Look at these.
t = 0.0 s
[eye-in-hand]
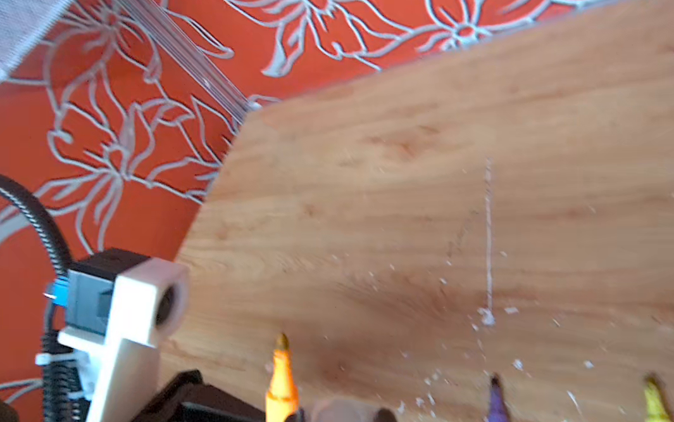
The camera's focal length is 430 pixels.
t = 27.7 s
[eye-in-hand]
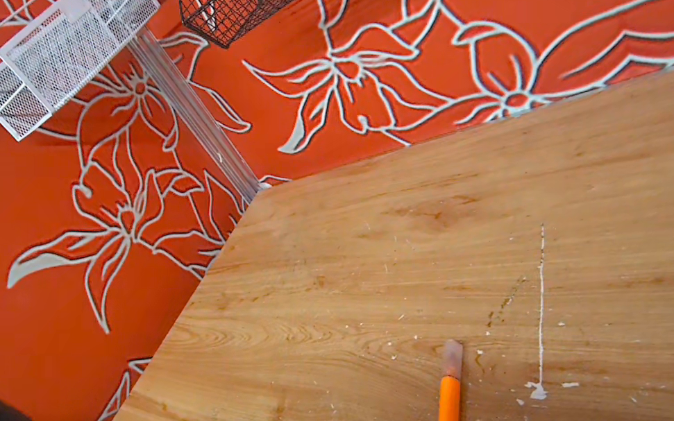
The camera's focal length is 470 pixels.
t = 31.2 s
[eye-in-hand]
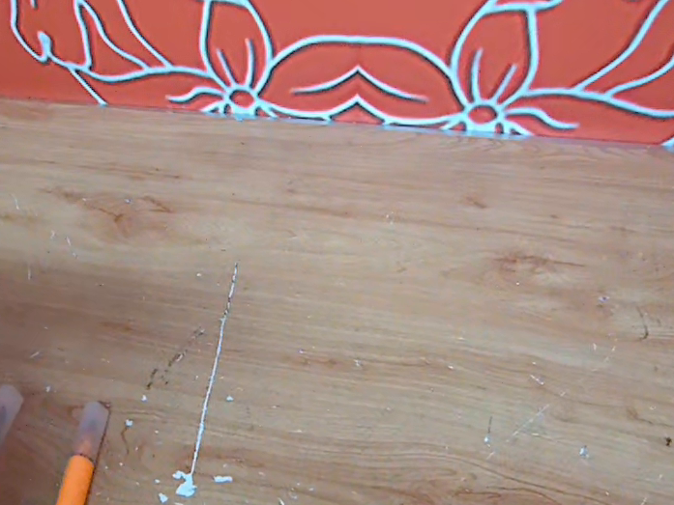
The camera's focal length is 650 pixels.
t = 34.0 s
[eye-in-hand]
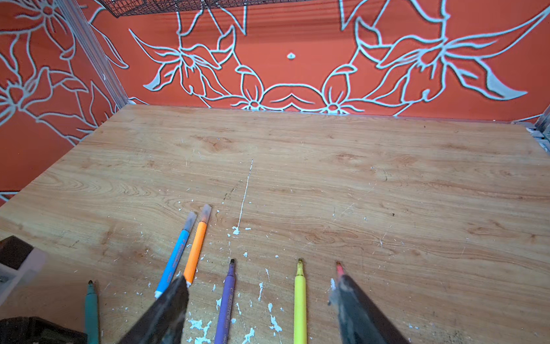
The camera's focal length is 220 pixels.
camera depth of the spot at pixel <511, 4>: 0.412 meters
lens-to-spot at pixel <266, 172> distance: 0.473 meters
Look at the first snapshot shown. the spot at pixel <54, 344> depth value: 0.202 meters
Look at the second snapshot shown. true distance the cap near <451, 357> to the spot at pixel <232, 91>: 0.599 meters
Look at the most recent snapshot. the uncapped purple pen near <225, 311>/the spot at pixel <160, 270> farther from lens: the spot at pixel <160, 270>
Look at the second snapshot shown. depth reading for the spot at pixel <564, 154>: 0.551 meters
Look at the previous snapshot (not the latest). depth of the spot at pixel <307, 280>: 0.468 meters
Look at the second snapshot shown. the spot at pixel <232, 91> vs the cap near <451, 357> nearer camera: the cap near <451, 357>
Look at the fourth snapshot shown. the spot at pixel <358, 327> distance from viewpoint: 0.079 meters
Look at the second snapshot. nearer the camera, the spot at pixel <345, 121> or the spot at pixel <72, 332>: the spot at pixel <72, 332>
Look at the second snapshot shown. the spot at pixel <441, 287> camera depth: 0.498 meters
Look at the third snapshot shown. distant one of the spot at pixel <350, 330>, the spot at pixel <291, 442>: the spot at pixel <350, 330>
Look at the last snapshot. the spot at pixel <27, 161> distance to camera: 0.536 meters
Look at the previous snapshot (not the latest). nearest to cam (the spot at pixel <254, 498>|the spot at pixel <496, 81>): the spot at pixel <254, 498>
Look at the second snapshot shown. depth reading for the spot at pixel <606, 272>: 0.419 meters
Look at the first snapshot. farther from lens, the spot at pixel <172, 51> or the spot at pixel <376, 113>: the spot at pixel <172, 51>
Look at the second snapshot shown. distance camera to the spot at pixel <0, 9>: 0.643 meters
